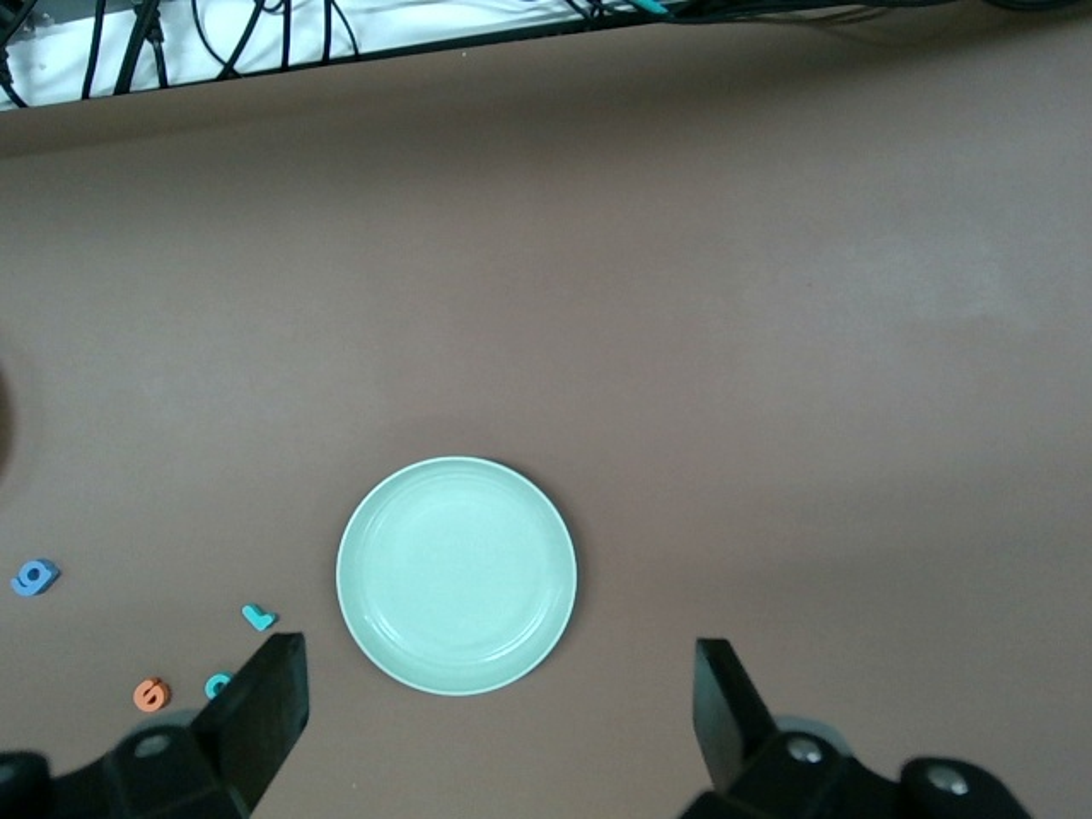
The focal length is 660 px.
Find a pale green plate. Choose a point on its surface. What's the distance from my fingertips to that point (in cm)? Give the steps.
Where the fingertips would meet: at (506, 652), depth ≈ 16.4 cm
Pale green plate: at (456, 562), depth ≈ 56.5 cm
Forward = object depth − fingertip depth = 56.5 − 16.4 = 40.1 cm
Right of the fingertips ≈ -7.0 cm
Down from the fingertips ≈ 6.9 cm
Straight-line distance = √(forward² + right² + down²) = √(40.1² + (-7.0)² + 6.9²) = 41.3 cm
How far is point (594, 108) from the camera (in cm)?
56.8
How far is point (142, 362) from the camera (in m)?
0.57
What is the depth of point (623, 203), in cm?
56.8
